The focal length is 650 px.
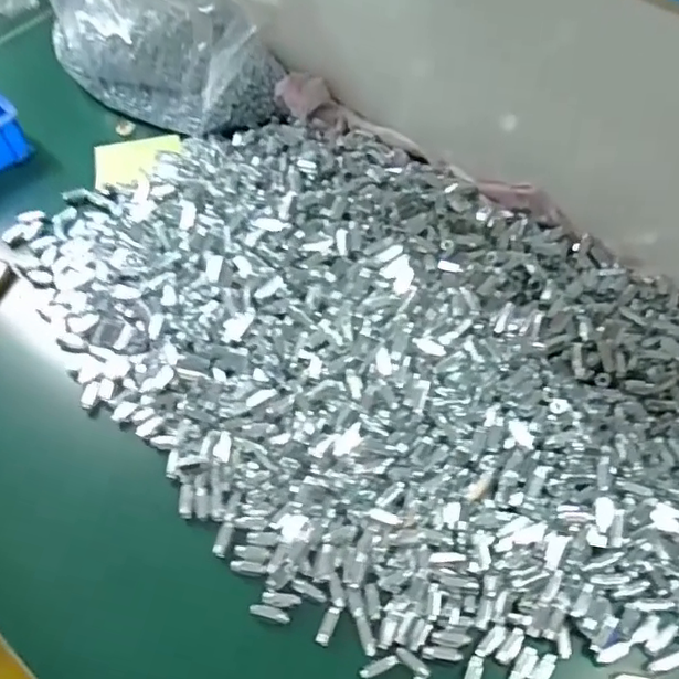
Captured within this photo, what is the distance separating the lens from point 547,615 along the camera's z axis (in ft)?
1.47

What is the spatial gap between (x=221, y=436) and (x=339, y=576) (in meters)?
0.16

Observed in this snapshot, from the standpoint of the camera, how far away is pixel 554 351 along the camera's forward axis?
53.2 centimetres

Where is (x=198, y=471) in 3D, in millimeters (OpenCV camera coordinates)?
(-120, 115, 549)

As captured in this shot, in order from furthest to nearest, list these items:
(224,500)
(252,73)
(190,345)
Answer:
(252,73) > (190,345) > (224,500)

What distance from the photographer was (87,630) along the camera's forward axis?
61.5 cm

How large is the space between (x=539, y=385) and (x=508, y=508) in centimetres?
9.8

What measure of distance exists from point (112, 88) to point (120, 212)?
190 millimetres

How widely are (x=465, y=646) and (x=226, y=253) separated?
394mm

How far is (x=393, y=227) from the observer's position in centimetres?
59.3

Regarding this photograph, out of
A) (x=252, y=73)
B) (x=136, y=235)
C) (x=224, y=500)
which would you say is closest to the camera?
(x=224, y=500)

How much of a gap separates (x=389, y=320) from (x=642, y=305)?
0.782 ft

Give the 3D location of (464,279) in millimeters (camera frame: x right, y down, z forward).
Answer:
(106, -47, 563)

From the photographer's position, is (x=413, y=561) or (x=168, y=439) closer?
(x=413, y=561)

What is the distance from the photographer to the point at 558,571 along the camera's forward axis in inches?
18.27

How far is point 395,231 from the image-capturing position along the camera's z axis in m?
0.59

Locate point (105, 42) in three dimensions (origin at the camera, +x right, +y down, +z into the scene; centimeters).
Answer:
(-25.9, -32.2, 79.0)

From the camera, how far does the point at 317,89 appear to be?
2.558 ft

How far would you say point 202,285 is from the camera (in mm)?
615

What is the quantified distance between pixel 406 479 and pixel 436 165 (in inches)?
15.00

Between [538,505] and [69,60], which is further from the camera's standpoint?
[69,60]

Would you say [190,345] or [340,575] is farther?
[190,345]

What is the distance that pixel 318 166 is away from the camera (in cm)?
66.0
